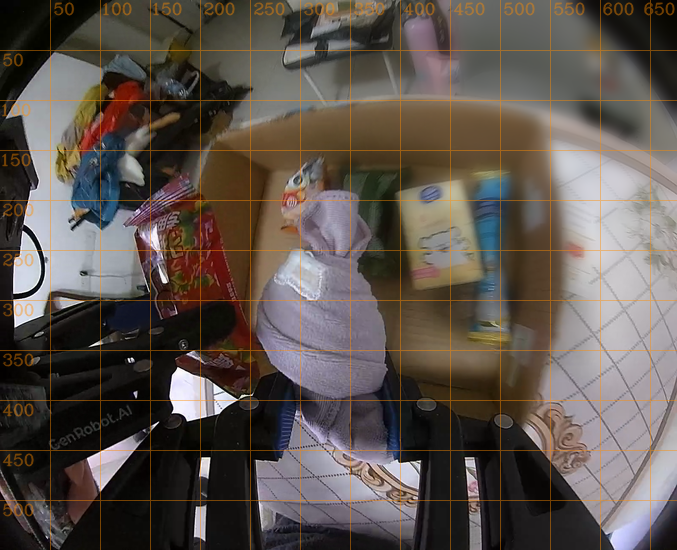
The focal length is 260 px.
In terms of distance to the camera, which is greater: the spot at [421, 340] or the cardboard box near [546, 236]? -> The spot at [421, 340].
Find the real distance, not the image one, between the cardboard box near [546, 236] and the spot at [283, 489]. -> 49.0 cm.
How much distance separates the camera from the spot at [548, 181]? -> 13.7 cm.
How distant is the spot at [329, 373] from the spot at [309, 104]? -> 148.8 cm.
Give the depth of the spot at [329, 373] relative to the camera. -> 8.4 cm.
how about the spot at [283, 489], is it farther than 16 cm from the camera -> Yes.
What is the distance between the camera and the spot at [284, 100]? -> 122.2 cm.
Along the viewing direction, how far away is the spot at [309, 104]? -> 115.8 cm.
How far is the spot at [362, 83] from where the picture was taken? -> 104.2 cm.
